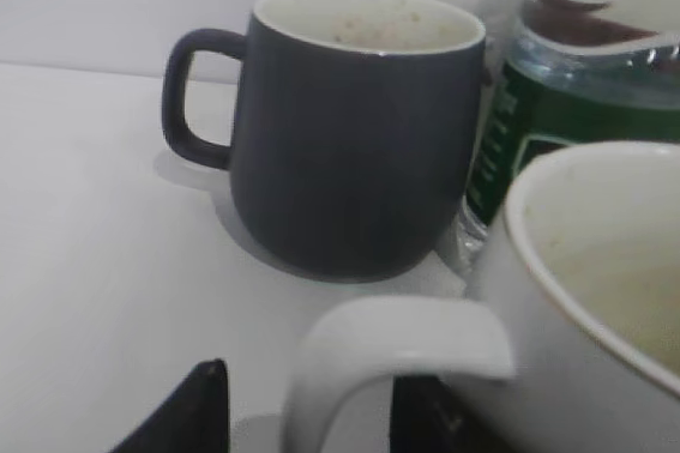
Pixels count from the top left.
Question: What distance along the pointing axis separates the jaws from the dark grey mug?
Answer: ~80 mm

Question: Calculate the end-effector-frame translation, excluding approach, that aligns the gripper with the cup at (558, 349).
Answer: right by 33 mm, up by 34 mm

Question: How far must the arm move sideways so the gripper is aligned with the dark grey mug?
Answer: right by 13 mm

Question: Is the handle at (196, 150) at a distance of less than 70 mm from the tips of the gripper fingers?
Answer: nope

